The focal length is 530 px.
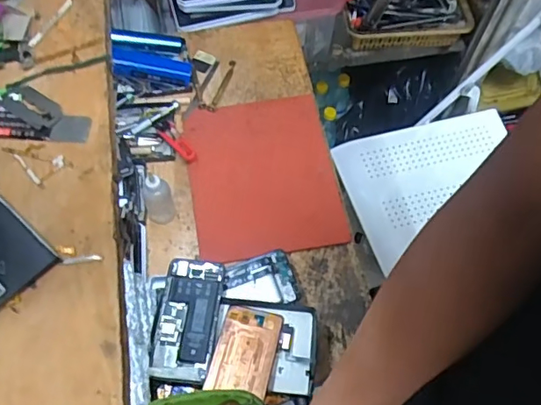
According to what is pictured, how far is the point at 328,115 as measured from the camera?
51.66 inches

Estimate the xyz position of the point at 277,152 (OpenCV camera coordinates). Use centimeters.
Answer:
(1.1, -7.1, 76.8)

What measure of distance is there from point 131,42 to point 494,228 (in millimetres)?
611

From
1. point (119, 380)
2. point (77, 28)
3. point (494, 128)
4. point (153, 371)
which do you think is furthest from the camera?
point (494, 128)

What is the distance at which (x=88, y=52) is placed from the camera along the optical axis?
34.6 centimetres

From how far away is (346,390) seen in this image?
416 mm

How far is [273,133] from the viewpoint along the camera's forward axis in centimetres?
78.1

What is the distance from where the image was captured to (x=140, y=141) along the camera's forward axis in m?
0.748

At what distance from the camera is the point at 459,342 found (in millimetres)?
387

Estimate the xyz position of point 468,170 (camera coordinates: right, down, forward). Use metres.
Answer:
(0.418, -0.068, 1.125)

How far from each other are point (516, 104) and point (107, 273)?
1.273 metres

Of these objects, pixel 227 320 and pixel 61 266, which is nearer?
pixel 61 266

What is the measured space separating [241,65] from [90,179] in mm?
574

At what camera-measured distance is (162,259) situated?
2.273 feet

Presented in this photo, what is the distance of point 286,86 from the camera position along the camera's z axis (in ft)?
2.725

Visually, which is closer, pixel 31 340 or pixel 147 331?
pixel 31 340

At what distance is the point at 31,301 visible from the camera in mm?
272

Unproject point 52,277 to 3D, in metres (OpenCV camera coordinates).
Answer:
(-0.113, 0.039, 0.277)

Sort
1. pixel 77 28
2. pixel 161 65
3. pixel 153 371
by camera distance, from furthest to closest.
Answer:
pixel 161 65, pixel 153 371, pixel 77 28

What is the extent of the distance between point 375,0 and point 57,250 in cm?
98.0

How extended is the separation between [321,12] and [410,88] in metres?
0.432

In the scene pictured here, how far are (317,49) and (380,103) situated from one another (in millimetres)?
362
